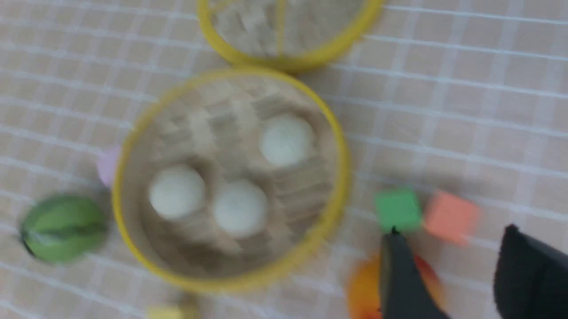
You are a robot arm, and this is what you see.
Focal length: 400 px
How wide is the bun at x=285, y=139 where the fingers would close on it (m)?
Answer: 0.052 metres
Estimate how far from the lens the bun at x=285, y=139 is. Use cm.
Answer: 36.6 centimetres
